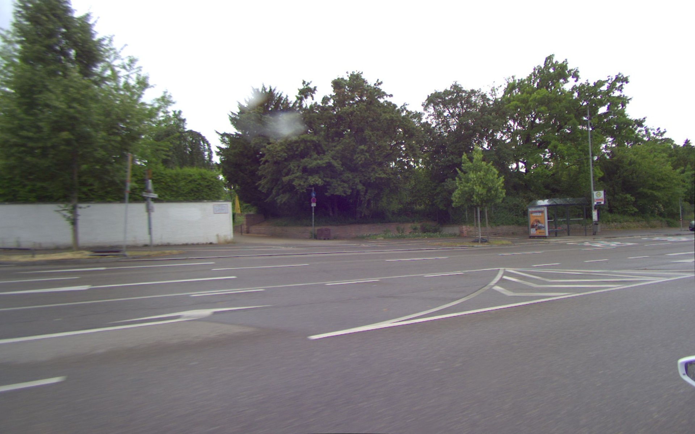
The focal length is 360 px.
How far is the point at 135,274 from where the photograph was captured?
28.2ft

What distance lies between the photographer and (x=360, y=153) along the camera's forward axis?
87.5 feet

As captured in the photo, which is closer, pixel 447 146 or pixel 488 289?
pixel 488 289

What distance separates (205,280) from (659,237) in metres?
29.0

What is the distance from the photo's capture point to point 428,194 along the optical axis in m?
33.6

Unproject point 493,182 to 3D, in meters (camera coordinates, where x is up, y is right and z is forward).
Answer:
(2.07, 8.39, 20.82)

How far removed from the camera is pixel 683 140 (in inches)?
2205

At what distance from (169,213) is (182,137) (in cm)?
720

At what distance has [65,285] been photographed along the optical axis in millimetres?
7228

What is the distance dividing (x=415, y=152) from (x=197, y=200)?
1623cm

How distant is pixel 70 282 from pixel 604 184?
48653 millimetres

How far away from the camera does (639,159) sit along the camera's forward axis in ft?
132

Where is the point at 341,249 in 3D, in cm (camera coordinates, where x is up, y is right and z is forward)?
(-126, -38, 1544)

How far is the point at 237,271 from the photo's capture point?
30.5 ft

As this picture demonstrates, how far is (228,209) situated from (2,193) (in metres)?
9.51

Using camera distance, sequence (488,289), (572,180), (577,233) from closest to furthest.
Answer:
1. (488,289)
2. (577,233)
3. (572,180)

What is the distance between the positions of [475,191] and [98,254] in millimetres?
18273

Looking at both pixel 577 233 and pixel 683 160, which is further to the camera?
pixel 683 160

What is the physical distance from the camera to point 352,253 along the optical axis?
1413 centimetres

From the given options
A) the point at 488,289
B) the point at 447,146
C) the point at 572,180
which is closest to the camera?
the point at 488,289

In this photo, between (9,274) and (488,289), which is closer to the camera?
(488,289)

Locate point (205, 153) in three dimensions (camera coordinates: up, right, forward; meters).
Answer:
(4.09, -9.32, 22.92)

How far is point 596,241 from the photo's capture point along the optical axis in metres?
21.1
